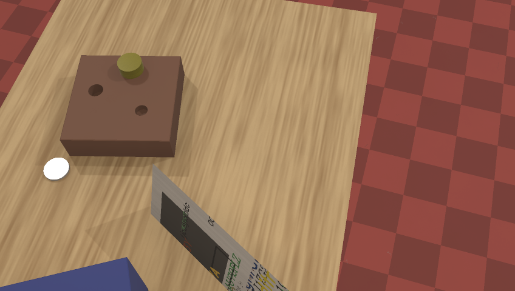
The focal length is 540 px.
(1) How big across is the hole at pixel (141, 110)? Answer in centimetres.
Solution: 1.0 cm.
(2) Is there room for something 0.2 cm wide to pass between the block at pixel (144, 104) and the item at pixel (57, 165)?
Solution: Yes.
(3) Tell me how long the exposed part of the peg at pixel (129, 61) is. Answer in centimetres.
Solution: 0.9 cm.
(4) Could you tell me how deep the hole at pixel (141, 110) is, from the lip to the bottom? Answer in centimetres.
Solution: 0.5 cm.
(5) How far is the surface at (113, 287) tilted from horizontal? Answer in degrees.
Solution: 0°.
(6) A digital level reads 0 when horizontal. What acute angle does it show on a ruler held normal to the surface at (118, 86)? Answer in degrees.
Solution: 90°.
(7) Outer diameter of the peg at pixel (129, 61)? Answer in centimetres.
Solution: 1.9 cm.
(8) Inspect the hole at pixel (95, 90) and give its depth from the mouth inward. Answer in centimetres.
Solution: 1.0 cm.
